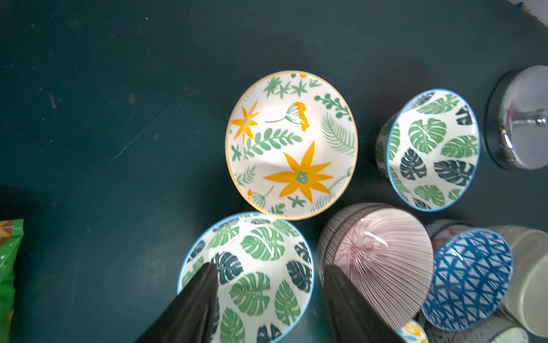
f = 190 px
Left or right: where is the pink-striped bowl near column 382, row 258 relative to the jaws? right
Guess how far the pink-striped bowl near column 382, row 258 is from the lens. about 0.221 m
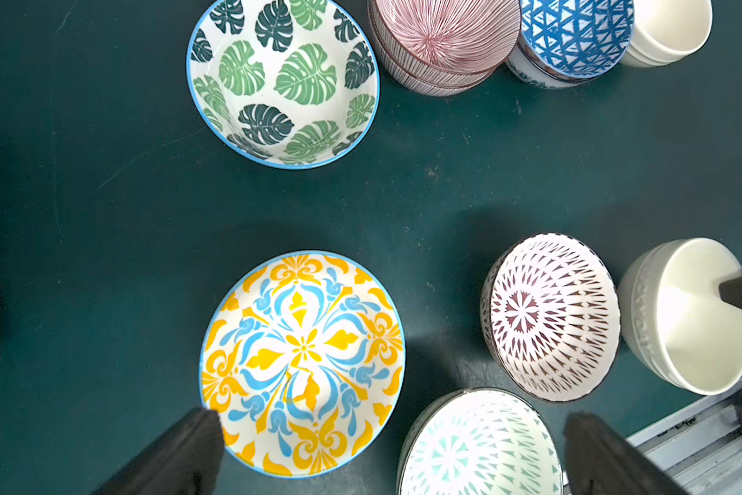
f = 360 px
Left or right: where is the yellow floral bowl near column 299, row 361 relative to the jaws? left
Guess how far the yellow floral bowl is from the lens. about 0.252 m
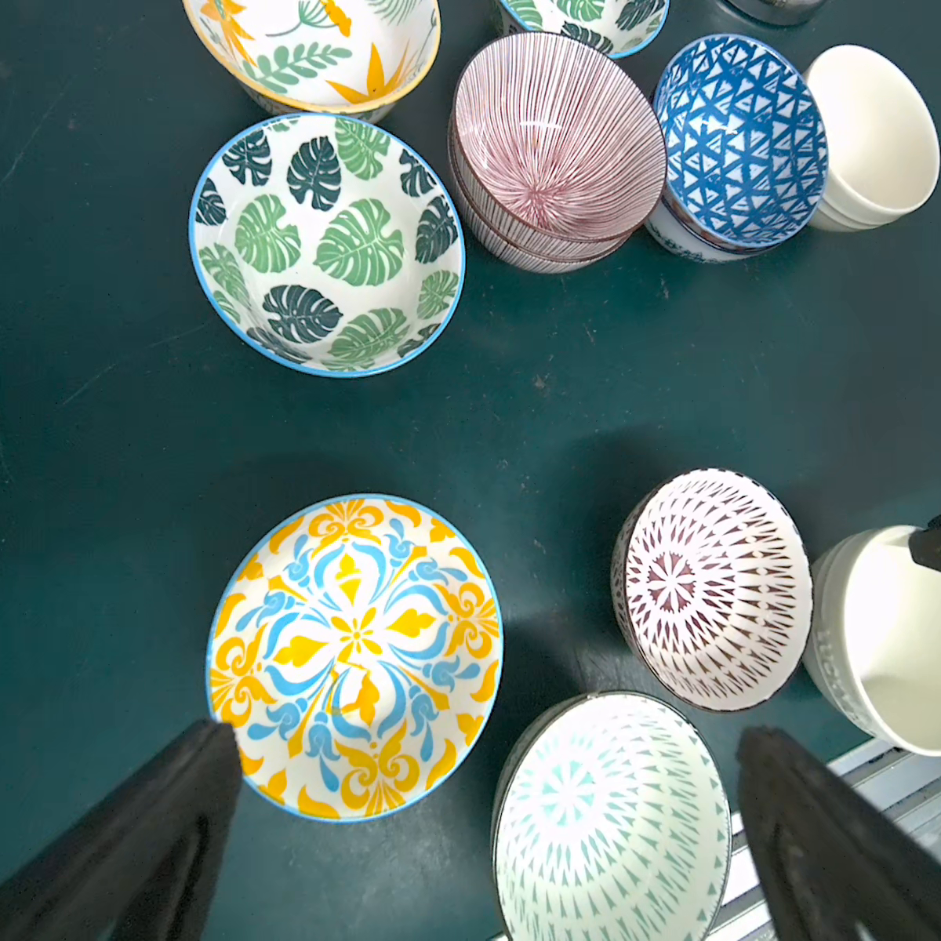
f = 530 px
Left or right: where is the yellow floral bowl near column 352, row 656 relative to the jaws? left
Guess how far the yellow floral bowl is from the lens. about 0.255 m
